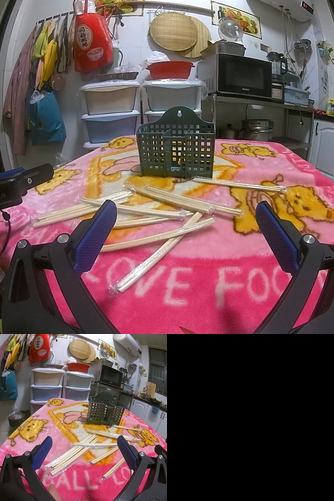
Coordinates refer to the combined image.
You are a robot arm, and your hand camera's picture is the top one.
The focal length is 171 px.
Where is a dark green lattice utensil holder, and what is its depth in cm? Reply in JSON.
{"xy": [176, 150], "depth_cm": 38.2}
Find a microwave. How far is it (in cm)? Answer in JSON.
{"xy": [241, 75], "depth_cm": 95.6}
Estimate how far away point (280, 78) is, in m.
1.126
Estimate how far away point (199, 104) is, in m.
1.022
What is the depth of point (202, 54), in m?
1.161
